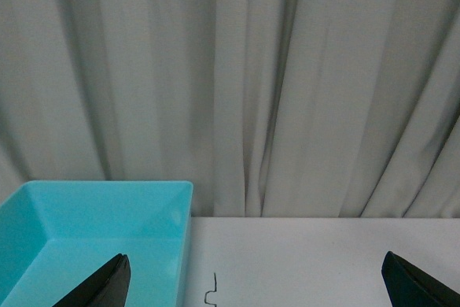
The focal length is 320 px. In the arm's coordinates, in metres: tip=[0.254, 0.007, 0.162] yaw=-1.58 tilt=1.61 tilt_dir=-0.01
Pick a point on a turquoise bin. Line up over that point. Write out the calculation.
Turquoise bin: at (172, 233)
Going straight down, the gripper lands: below the picture
Offset right in the picture ≈ -0.081 m
Offset up in the picture ≈ 0.326 m
Picture right, in the arm's axes = (cos(yaw), sin(yaw)) = (cos(-1.58), sin(-1.58)) = (-0.009, -1.000)
Picture up, in the arm's axes = (-sin(yaw), cos(yaw)) = (1.000, -0.009)
Move = offset right × picture right + offset up × picture up = -0.081 × (-0.009, -1.000) + 0.326 × (1.000, -0.009) = (0.327, 0.078) m
Goal = tip + move = (0.254, 0.007) + (0.327, 0.078) = (0.581, 0.085) m
Length of the move = √(0.327² + 0.078²) = 0.336 m
Lined up already (within 0.02 m)? 0.336 ≥ 0.02, so no
